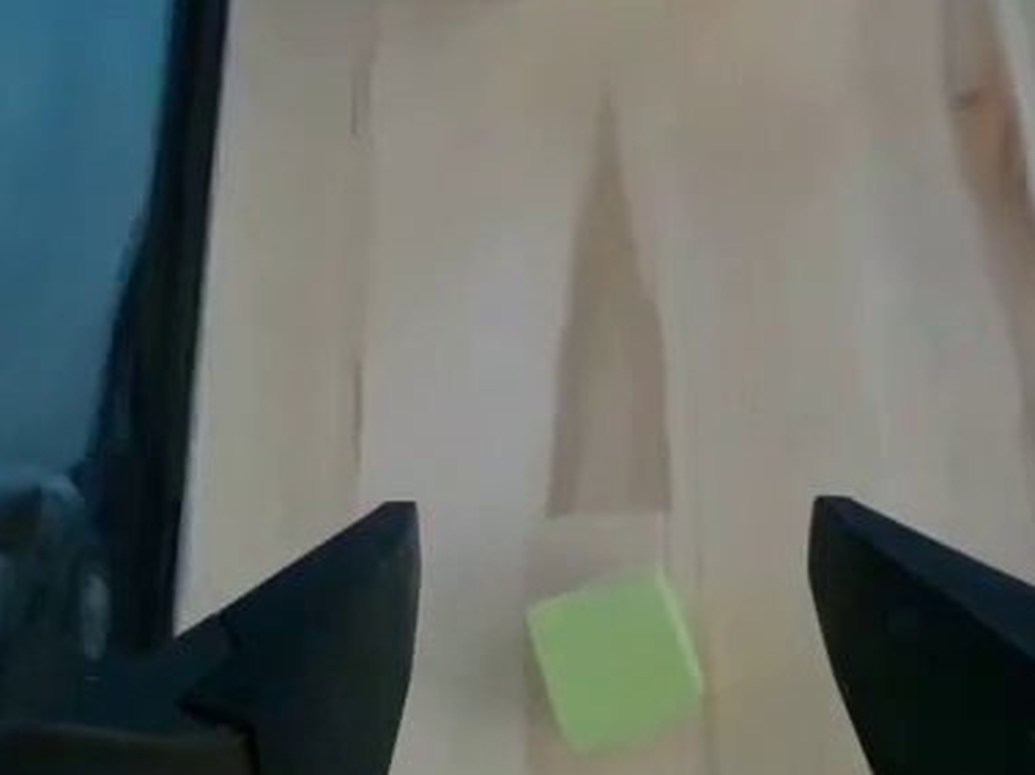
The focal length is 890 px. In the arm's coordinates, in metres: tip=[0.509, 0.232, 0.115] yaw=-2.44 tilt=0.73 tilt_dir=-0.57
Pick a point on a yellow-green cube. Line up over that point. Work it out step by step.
Yellow-green cube: at (611, 661)
Going straight down, the gripper lands at: (700, 608)
Offset right in the picture ≈ -0.017 m
Offset up in the picture ≈ -0.013 m
Picture right, in the arm's axes = (cos(yaw), sin(yaw)) = (cos(-2.44), sin(-2.44)) = (-0.764, -0.645)
Picture up, in the arm's axes = (-sin(yaw), cos(yaw)) = (0.645, -0.764)
Move = offset right × picture right + offset up × picture up = -0.017 × (-0.764, -0.645) + (-0.013) × (0.645, -0.764) = (0.005, 0.021) m
Target = tip + move = (0.509, 0.232) + (0.005, 0.021) = (0.514, 0.253) m
Length of the move = √(0.005² + 0.021²) = 0.022 m
Lined up before the move (within 0.02 m)? 0.022 ≥ 0.02, so no
